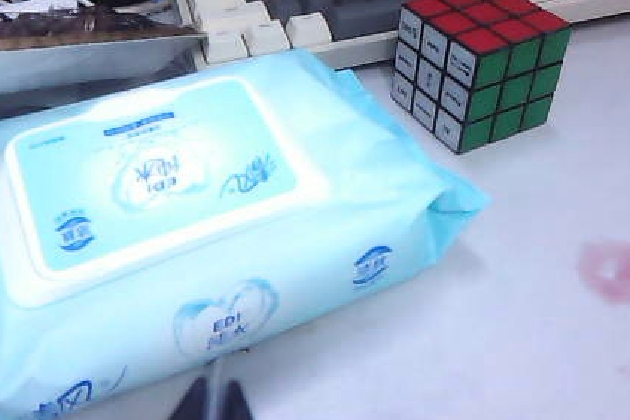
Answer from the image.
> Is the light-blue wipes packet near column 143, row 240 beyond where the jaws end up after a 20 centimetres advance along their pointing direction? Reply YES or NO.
NO.
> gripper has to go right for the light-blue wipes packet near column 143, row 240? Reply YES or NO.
NO.
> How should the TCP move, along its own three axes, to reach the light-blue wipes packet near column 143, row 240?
3.6 centimetres to the left, then 6.1 centimetres down, then 10.6 centimetres forward.
